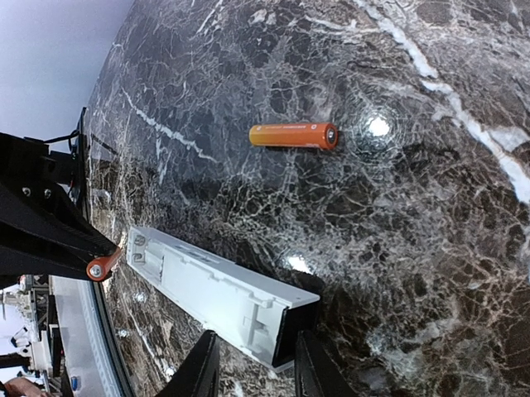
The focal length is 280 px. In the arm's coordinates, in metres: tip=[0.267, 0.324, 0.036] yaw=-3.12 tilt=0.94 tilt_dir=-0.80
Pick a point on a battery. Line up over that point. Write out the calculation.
Battery: at (320, 136)
Where the gripper would land: (263, 341)
Offset right in the image ≈ 0.020 m
Offset up in the image ≈ 0.078 m
Image right, in the arm's axes = (cos(yaw), sin(yaw)) = (cos(-3.12), sin(-3.12)) = (-1.000, -0.022)
Image up, in the arm's axes = (-sin(yaw), cos(yaw)) = (0.022, -1.000)
Move = offset right * image right + offset up * image up = 0.020 * (-1.000, -0.022) + 0.078 * (0.022, -1.000) = (-0.018, -0.078) m
Goal = tip + move = (0.267, 0.324) + (-0.018, -0.078) = (0.249, 0.246) m
Length of the move = sqrt((-0.018)^2 + (-0.078)^2) = 0.080 m
Lined up before the move (within 0.02 m)? 0.080 >= 0.02, so no
